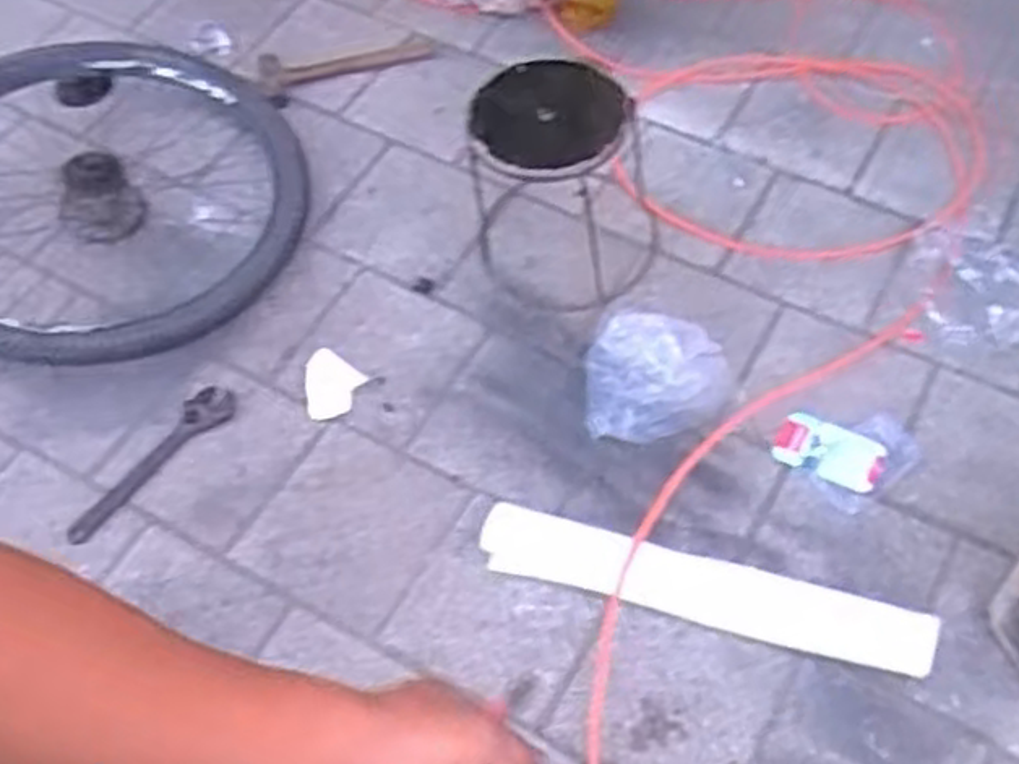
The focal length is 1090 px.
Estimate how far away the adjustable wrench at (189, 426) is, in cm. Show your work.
Opposite edges: (67, 533), (232, 392)
True size parallel to the image plane ≈ 31.2 cm
Size in pixels = √((232 - 67)² + (533 - 392)²) = 217 px
Depth = focal length · true size / size in pixels = 1090 · 31.2 / 217 = 156.7 cm
